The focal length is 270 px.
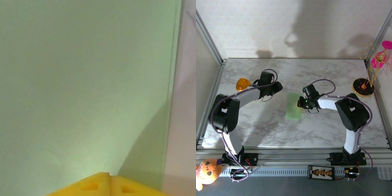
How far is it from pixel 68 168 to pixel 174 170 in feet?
0.143

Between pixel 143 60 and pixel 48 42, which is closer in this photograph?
pixel 143 60

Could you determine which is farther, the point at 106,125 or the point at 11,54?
the point at 11,54

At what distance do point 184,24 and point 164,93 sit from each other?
0.021 meters

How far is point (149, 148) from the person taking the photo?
0.085 meters

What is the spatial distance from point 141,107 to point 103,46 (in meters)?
0.025

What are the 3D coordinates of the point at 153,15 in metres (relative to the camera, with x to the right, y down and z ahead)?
(0.017, -0.025, 0.079)

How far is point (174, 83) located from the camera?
78 millimetres

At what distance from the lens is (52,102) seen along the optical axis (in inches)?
4.19

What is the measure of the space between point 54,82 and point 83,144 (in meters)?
0.027

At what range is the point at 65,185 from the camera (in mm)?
108

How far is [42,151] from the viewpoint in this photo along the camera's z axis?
0.114 m

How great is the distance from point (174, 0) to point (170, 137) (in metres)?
0.041

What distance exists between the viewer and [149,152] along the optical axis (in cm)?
8.5

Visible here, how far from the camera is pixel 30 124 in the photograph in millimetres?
116

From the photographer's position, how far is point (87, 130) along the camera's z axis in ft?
0.322

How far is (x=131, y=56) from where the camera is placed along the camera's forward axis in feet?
0.278

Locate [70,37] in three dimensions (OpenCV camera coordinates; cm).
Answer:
(-1.0, -2.2, 9.8)

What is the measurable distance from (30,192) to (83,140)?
0.139ft

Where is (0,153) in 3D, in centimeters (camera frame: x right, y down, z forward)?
(-4.7, 2.7, 13.1)
